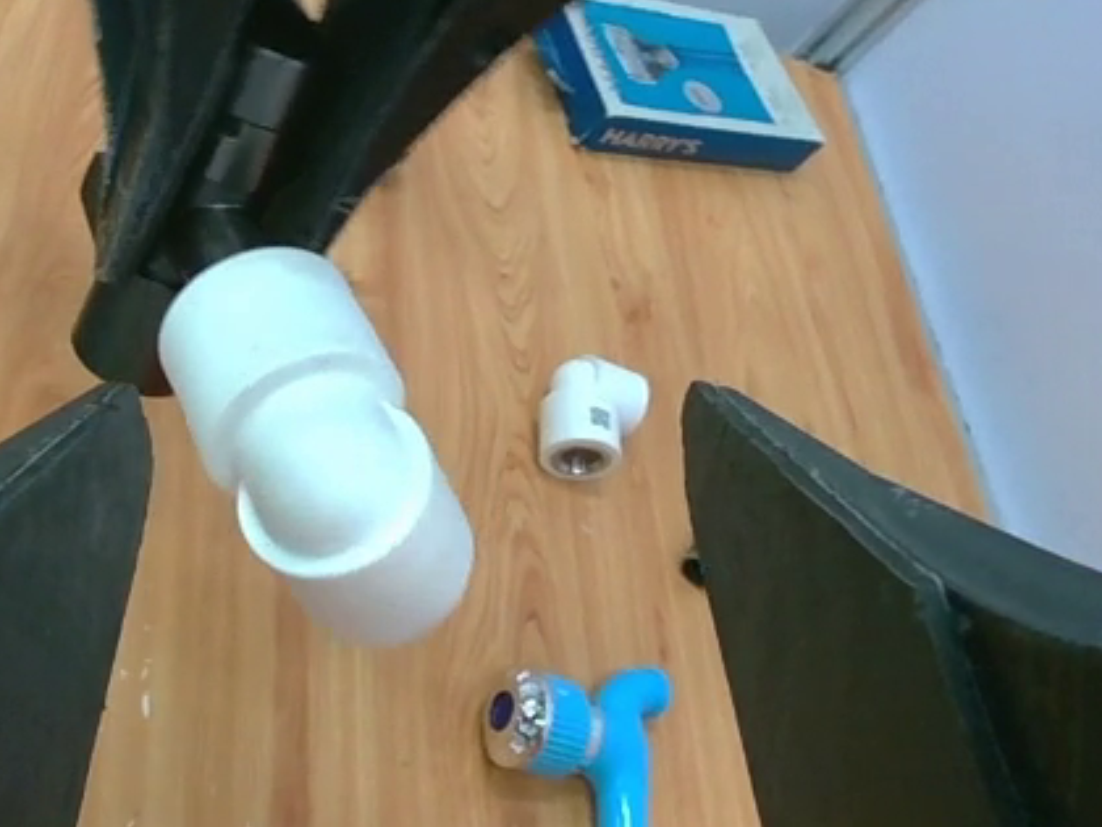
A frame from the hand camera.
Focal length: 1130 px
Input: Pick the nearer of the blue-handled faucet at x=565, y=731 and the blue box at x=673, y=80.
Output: blue-handled faucet
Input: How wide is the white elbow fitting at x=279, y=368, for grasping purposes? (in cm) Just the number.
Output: 3.0
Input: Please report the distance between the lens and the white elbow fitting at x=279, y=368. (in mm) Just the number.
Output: 182
